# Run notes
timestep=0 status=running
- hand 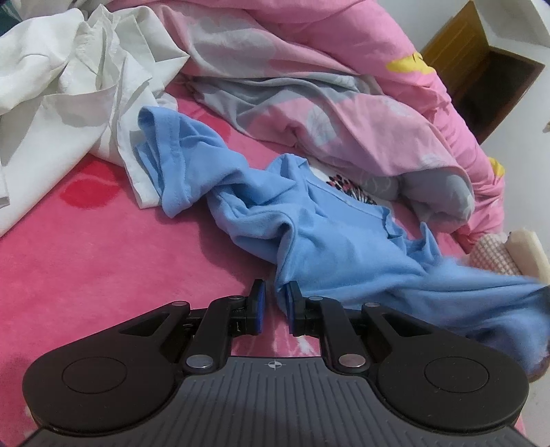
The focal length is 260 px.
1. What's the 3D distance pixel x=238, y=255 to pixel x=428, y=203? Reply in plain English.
Straight line: 39.1 centimetres.
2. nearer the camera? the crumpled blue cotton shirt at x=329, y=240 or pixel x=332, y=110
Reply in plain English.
That's the crumpled blue cotton shirt at x=329, y=240.
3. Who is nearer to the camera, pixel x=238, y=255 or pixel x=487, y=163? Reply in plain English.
Pixel x=238, y=255 is nearer.
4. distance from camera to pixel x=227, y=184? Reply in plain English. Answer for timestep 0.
I'd say 17.3 centimetres.
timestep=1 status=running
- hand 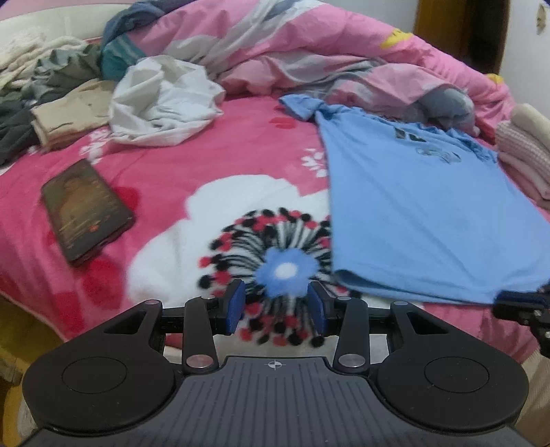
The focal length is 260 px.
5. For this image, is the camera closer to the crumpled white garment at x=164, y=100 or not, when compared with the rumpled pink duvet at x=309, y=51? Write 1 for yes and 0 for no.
1
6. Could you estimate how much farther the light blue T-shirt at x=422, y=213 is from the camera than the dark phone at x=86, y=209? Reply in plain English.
About 4.9 centimetres further away.
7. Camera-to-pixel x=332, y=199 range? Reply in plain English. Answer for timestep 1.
That's 24.0 centimetres.
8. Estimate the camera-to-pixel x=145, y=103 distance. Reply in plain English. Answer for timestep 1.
Somewhere near 34.3 centimetres.
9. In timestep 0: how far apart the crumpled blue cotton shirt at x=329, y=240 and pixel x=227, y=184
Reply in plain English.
About 7.8 centimetres.
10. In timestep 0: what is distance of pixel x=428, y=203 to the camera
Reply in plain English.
Looks like 41.4 centimetres.
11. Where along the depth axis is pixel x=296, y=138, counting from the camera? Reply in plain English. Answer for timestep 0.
It's 31.8 centimetres away.
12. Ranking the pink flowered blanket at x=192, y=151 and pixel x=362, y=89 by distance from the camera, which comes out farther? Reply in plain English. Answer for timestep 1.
Farther: pixel x=362, y=89
